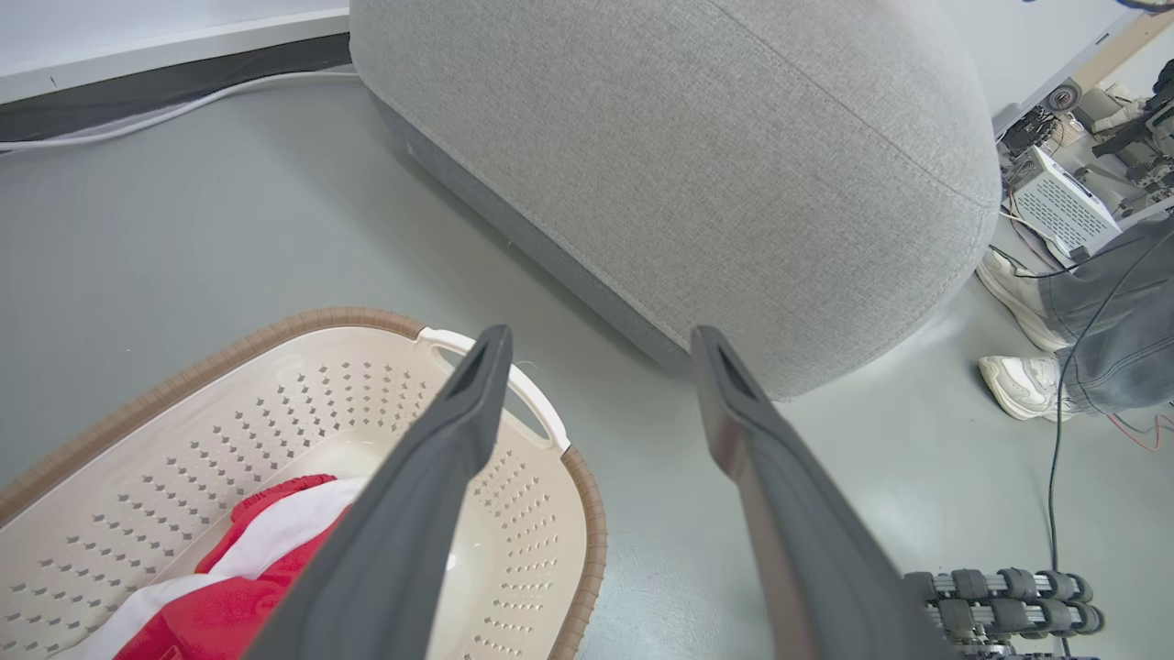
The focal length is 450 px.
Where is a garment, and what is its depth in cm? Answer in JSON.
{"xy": [230, 603], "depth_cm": 19.7}
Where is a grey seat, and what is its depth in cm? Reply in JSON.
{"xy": [687, 165], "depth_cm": 28.1}
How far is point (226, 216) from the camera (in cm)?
35.8
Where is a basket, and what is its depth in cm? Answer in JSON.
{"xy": [319, 320], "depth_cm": 22.9}
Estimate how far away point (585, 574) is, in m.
0.21
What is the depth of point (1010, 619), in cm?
26.8
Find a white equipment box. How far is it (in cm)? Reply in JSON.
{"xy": [1063, 207], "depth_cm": 110.5}
